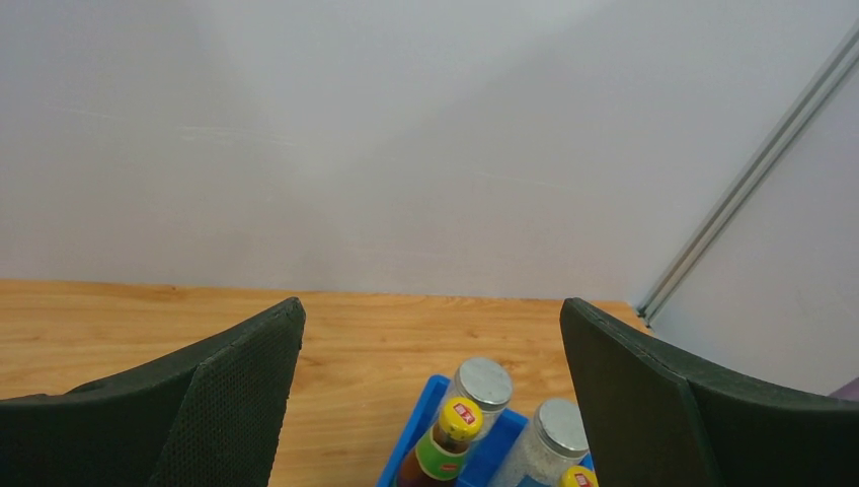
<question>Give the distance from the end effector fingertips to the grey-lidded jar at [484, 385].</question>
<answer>I estimate 296 millimetres.</answer>
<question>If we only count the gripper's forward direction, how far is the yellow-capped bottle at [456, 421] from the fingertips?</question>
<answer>It's 30 millimetres.</answer>
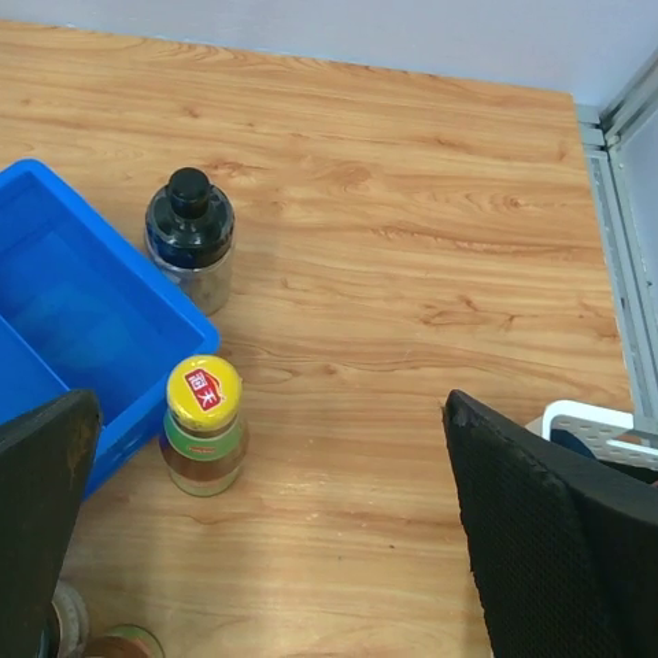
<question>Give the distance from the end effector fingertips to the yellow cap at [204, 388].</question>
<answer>I estimate 114 millimetres.</answer>
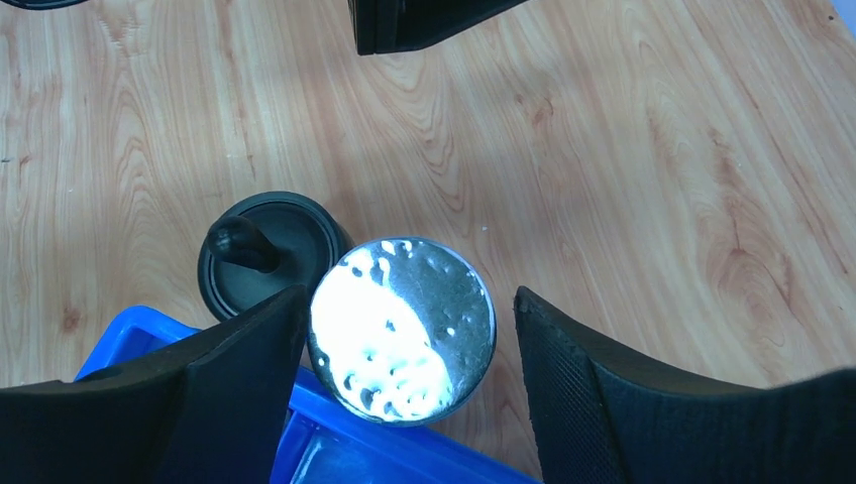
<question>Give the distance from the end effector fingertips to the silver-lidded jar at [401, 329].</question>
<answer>I estimate 23 millimetres.</answer>
